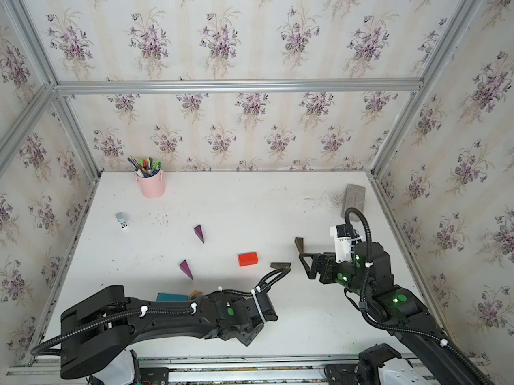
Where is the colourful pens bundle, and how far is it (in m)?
(148, 167), 1.082 m
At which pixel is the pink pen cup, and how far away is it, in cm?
(151, 186), 108.2 cm
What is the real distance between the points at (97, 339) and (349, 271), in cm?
52.4
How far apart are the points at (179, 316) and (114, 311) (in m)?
0.104
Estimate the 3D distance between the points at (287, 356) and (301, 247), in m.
0.329
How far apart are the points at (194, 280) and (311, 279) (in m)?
0.375
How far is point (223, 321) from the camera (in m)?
0.556
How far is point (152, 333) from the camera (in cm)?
46.1
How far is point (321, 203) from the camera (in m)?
1.131
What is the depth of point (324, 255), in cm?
71.3
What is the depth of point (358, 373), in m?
0.736
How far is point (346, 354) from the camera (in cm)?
80.2
